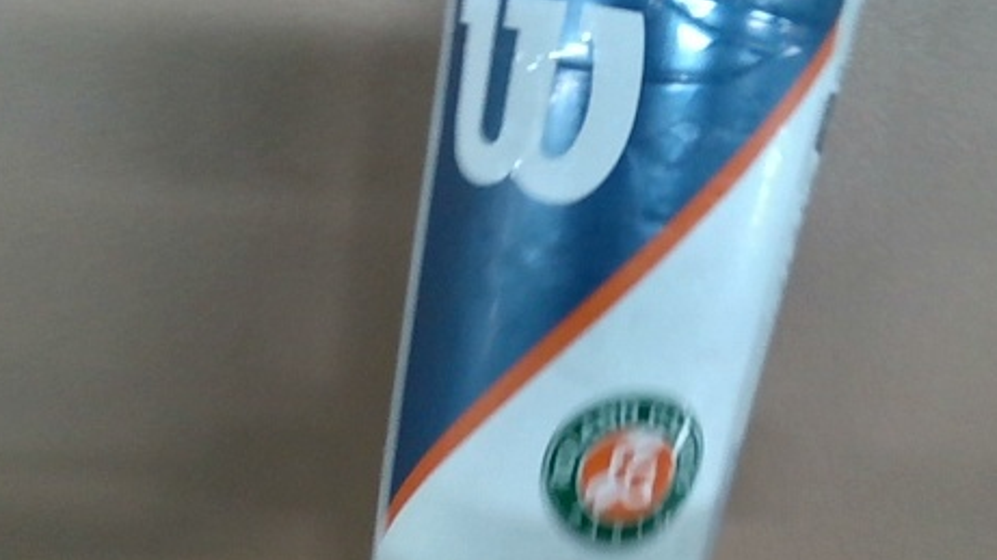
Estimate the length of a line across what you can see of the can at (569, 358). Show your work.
Real size ~ 6.8 cm
Edges: (402, 336), (758, 384)
Apparent size = sqrt((758 - 402)**2 + (384 - 336)**2) = 359 px
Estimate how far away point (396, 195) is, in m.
0.21
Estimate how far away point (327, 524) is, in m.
0.23
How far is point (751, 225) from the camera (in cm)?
13.8
